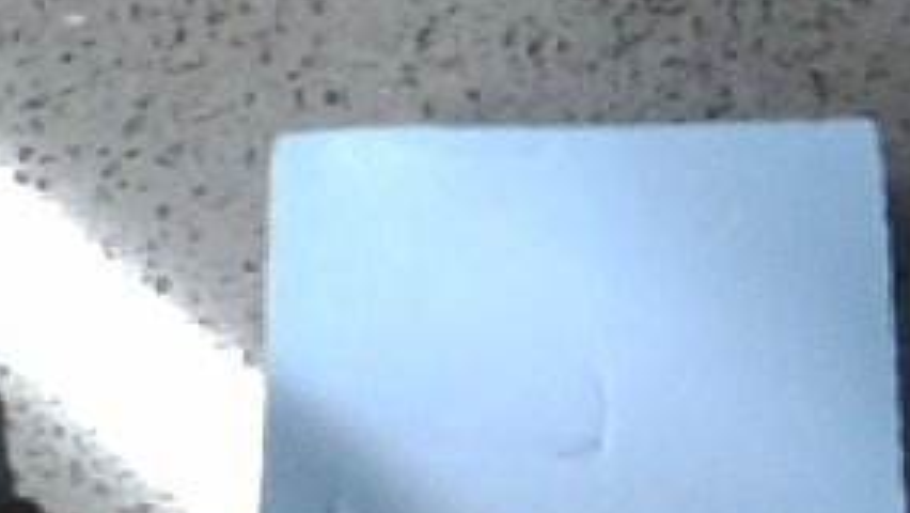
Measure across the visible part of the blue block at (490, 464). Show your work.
Actual span ≈ 6.1 cm
Opposite edges: (268, 468), (902, 458)
Span in the image = √((902 - 268)² + (468 - 458)²) = 634 px
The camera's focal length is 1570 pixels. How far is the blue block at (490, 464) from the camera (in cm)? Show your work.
Distance from the camera = focal length × actual span / span in the image = 1570 × 6.1 / 634 = 15.1 cm
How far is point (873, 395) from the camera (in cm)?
15.1
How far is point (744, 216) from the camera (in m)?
0.15
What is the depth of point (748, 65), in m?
0.22
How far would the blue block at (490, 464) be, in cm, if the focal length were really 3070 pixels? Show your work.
Distance from the camera = focal length × actual span / span in the image = 3070 × 6.1 / 634 = 29.5 cm
